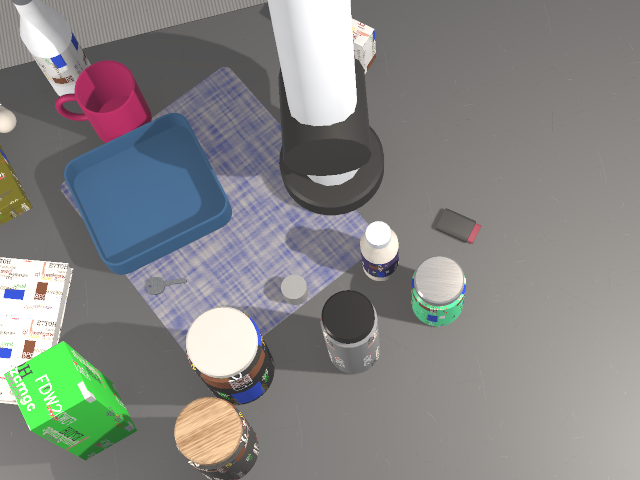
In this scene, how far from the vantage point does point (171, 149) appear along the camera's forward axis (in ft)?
4.71

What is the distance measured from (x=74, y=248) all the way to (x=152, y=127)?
18.9 cm

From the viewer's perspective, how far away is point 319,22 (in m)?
1.00

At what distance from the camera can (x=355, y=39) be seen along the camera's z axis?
1390 mm

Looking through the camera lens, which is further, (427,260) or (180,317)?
(180,317)

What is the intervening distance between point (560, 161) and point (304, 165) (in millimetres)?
353

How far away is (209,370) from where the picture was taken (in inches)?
46.40

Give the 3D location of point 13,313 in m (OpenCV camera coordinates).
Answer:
(-0.385, 0.092, 1.353)

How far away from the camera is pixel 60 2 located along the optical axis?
8.700 feet

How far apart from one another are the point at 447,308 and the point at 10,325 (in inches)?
21.43

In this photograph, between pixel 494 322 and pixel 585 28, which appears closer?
pixel 494 322

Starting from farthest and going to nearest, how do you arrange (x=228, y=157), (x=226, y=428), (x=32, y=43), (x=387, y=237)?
(x=228, y=157) → (x=32, y=43) → (x=387, y=237) → (x=226, y=428)

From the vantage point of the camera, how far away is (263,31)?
149.1cm

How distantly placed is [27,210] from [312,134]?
0.45 meters

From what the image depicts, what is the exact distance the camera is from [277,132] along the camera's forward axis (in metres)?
1.44

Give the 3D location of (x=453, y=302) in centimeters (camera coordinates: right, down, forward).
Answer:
(15.5, 7.3, 125.5)

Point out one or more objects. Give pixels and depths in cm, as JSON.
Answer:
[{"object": "tray", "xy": [147, 193], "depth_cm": 141.6}]

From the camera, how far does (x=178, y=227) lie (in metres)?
1.40
